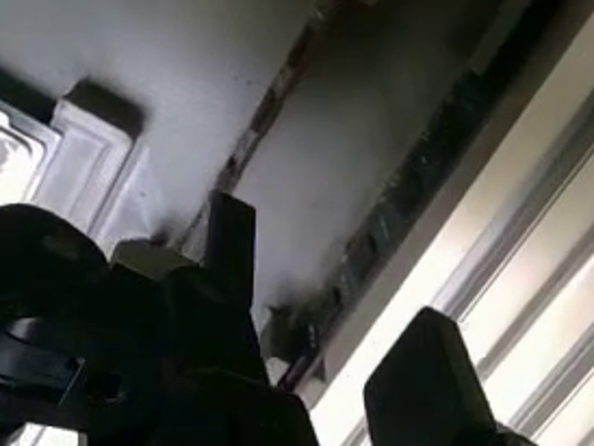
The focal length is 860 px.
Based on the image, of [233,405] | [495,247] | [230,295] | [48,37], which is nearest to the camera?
[233,405]

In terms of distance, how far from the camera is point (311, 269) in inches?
8.10

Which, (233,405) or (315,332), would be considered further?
(315,332)

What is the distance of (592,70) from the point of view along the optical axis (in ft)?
0.66

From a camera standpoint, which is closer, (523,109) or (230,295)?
(230,295)

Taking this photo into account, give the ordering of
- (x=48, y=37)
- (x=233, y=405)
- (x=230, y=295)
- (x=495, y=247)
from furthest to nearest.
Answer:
(x=495, y=247), (x=48, y=37), (x=230, y=295), (x=233, y=405)

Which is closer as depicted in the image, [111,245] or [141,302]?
[141,302]

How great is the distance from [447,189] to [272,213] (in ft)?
0.14

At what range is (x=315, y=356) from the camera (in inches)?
7.69

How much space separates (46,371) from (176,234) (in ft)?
0.35

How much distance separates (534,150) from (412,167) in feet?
0.10

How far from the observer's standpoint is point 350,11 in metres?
0.19

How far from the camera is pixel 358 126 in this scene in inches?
7.66

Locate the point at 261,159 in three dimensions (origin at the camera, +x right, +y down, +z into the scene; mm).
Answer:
(-8, -14, 197)

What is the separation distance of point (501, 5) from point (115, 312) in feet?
0.40

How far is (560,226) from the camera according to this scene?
0.21m

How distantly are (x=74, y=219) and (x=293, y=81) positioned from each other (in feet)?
0.19

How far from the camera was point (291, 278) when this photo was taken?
0.21 meters

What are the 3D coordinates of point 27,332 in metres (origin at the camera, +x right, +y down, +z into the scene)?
(-0.030, 0.012, 0.093)

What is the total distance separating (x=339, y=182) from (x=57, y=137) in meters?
0.06

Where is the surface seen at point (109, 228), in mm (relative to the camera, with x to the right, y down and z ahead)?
(-44, 2, 201)

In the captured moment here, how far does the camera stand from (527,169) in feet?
0.68

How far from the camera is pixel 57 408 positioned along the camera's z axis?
0.319 ft
